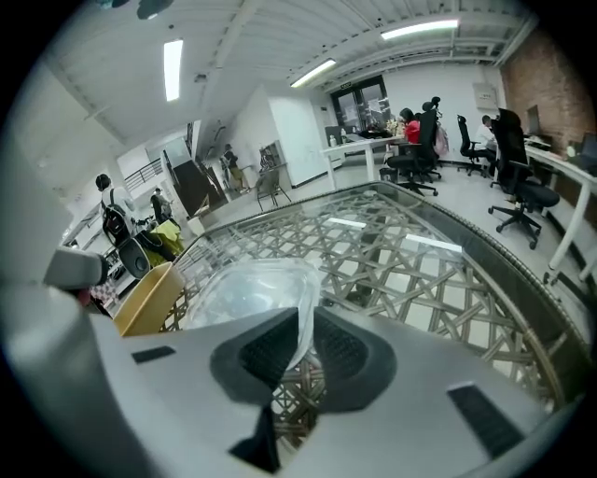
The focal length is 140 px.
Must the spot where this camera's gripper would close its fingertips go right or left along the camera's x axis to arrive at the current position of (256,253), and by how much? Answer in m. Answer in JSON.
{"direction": "left", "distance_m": 0.079}

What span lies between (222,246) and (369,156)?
132.3 centimetres

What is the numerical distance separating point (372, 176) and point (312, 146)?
125.39 inches

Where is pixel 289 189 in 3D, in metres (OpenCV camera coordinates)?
(-0.389, -1.277, 3.631)

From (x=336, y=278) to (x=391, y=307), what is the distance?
0.07 metres

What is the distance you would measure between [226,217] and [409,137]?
4.16m

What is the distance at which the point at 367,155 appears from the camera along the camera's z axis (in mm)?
1084

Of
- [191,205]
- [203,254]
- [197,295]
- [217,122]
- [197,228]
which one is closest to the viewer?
[197,295]

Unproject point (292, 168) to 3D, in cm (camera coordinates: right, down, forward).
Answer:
(-30.0, -176.9, 336.6)

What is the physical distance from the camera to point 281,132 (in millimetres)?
2903

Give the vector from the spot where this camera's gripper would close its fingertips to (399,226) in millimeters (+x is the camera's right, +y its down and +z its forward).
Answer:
(151, -70, 81)

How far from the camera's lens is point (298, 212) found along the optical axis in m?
0.34

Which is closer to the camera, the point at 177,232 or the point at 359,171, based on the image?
the point at 177,232

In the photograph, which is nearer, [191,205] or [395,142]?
[395,142]

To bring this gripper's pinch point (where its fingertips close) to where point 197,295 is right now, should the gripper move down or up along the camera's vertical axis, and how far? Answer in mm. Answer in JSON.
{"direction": "down", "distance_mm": 43}

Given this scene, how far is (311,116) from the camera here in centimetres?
327.5

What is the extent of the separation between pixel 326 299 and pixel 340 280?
2.7 cm

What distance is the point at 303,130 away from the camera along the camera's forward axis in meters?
3.26

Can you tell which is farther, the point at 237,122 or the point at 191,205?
the point at 191,205

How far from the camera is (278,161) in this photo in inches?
129.01

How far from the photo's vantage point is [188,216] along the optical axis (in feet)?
13.46

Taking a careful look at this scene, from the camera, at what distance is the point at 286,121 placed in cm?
289.8

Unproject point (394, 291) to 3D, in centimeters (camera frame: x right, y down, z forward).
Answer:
(8.5, 5.1, 11.5)

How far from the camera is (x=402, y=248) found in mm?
152

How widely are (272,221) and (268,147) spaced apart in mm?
3804

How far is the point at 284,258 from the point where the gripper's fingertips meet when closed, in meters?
0.11

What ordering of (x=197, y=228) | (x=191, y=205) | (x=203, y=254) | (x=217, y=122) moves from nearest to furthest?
1. (x=203, y=254)
2. (x=197, y=228)
3. (x=217, y=122)
4. (x=191, y=205)
